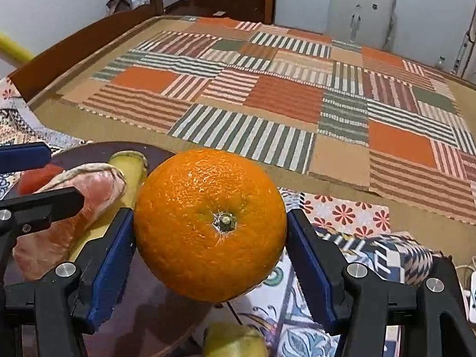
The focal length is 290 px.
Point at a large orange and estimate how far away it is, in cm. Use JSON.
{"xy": [210, 214], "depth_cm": 9.7}
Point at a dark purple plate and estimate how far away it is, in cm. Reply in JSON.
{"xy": [151, 320], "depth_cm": 13.9}
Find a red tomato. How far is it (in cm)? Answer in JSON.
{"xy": [31, 181], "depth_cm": 17.6}
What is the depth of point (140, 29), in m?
1.100
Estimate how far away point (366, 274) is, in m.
0.069
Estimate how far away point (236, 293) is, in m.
0.094
